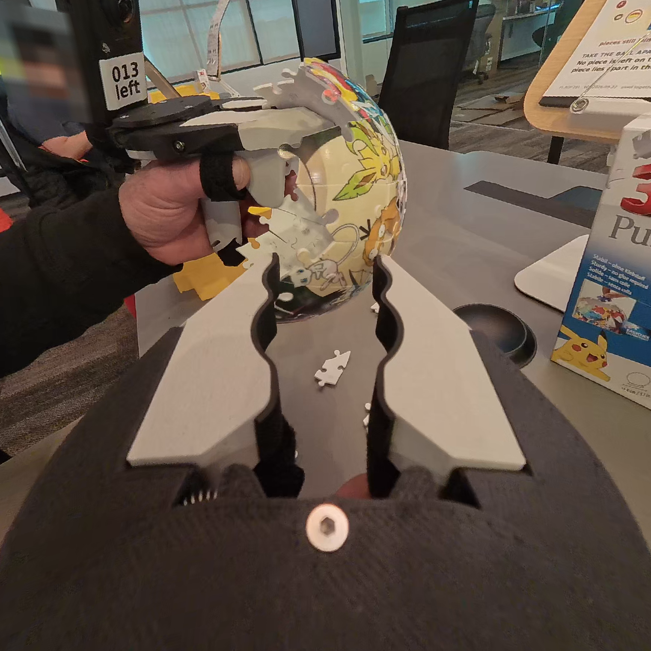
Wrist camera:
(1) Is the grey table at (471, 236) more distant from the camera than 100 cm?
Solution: no
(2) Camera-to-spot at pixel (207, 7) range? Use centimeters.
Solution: The spot at pixel (207, 7) sits about 370.1 cm away.
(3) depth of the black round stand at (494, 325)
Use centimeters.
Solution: Approximately 32.9 cm.
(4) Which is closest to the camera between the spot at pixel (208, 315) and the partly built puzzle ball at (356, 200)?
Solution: That would be the spot at pixel (208, 315).
